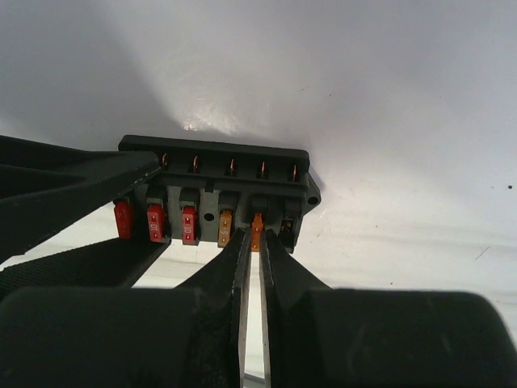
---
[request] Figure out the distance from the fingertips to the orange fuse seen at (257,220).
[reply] 9 mm.
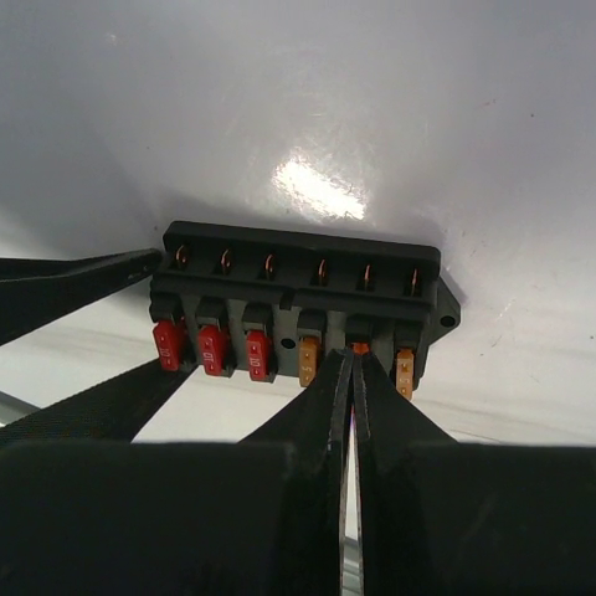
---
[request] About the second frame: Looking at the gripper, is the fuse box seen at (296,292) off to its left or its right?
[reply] Left.
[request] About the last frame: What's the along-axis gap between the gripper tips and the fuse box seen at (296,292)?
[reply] 19 mm.
